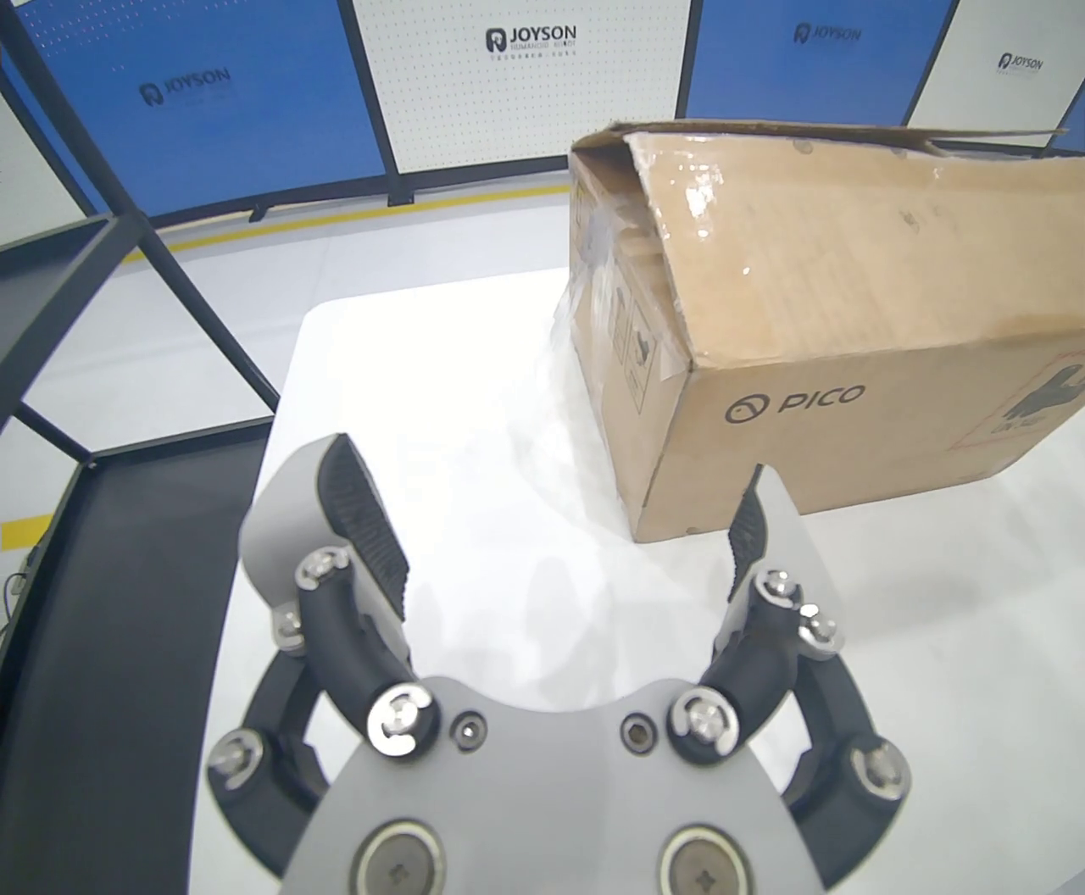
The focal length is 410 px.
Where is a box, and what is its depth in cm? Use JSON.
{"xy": [839, 323], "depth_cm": 16.1}
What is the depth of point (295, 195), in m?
1.863
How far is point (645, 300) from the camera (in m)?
0.183
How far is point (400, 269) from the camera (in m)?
1.606
